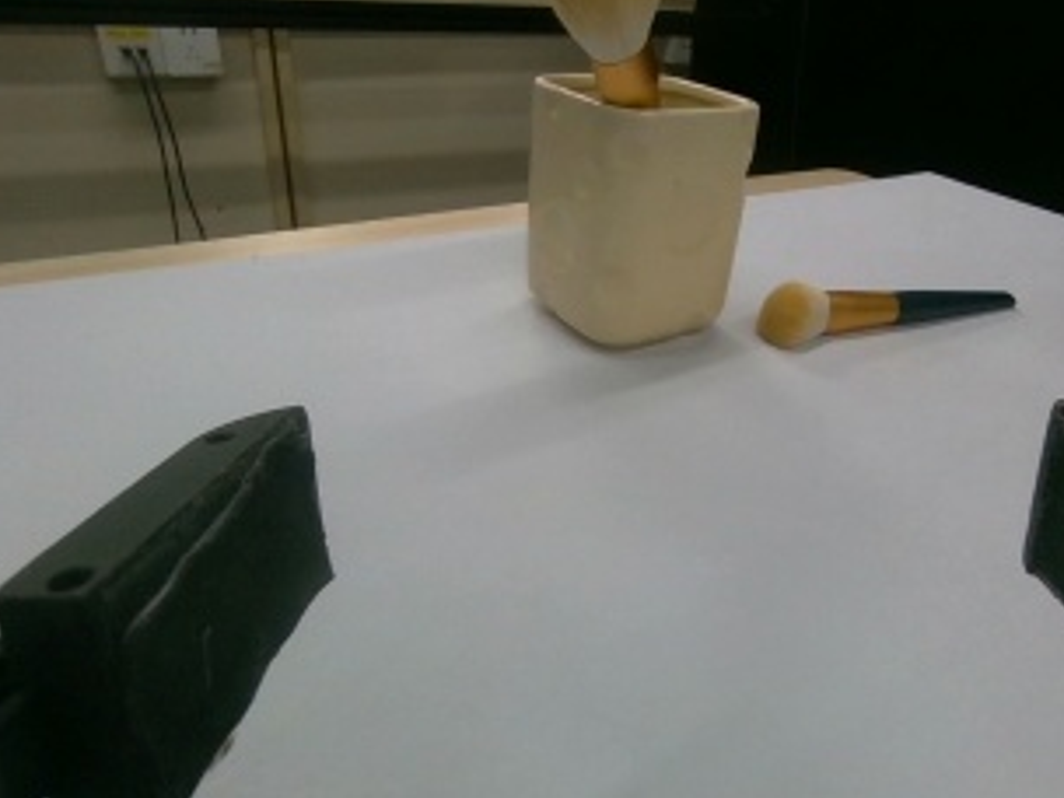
The cup is roughly 10 cm across.
Relative to the camera, the makeup brush @ [806, 313] sits at a depth of 37 cm.
Measured in 3D, the distance from the makeup brush @ [806, 313] to the cup @ [638, 166] is 12 cm.
The distance from the camera to the cup is 31 cm.
